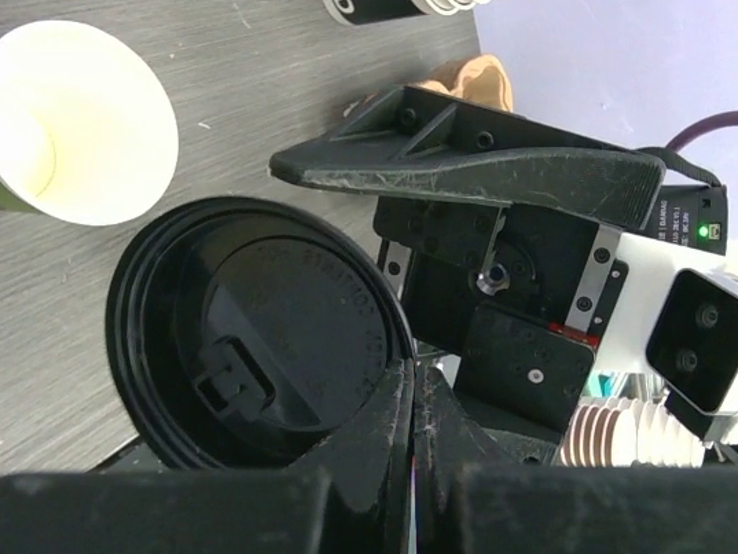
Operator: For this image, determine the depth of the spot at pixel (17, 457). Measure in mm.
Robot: Approximately 358 mm.
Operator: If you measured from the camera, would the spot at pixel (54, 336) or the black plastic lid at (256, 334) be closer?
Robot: The black plastic lid at (256, 334) is nearer the lens.
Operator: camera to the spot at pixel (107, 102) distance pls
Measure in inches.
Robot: I'd say 11.5 in.
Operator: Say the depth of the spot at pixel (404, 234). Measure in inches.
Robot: Roughly 9.5 in.
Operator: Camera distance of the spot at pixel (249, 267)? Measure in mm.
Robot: Its depth is about 173 mm.
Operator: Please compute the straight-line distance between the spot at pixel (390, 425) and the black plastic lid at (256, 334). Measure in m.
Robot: Roughly 0.089 m in a straight line.
